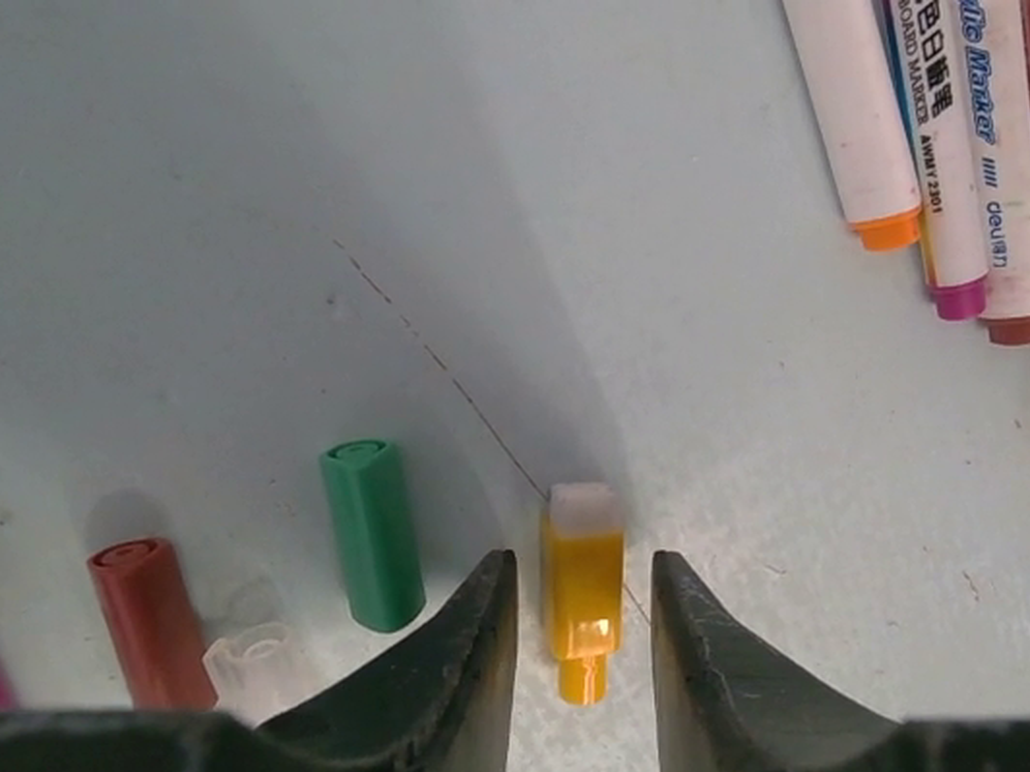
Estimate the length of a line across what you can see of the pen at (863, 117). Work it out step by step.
True size ≈ 1.2 cm
Edges: (821, 130), (897, 108)
Apparent size = sqrt((897 - 821)^2 + (130 - 108)^2) = 79 px
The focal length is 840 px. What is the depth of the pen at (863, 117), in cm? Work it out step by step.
Distance = focal length * true size / apparent size = 840 * 1.2 / 79 = 12.8 cm
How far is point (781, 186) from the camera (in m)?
0.145
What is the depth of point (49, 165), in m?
0.112
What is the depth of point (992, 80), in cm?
13.9
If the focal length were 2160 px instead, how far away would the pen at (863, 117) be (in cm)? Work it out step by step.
Distance = focal length * true size / apparent size = 2160 * 1.2 / 79 = 32.8 cm
